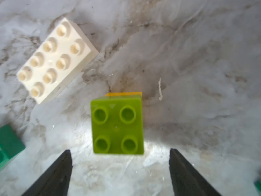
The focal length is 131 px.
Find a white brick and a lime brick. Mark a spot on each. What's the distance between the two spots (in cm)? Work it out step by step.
White brick: pixel (56, 60), depth ≈ 10.1 cm
Lime brick: pixel (116, 125), depth ≈ 7.7 cm
Difference across the image ≈ 6.1 cm
Depth difference = 10.1 - 7.7 = 2.4 cm
Total distance = √(difference across the image² + depth difference²) = √(6.1² + 2.4²) = 6.6 cm
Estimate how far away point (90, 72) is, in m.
0.121
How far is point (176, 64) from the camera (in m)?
0.108
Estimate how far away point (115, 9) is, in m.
0.111
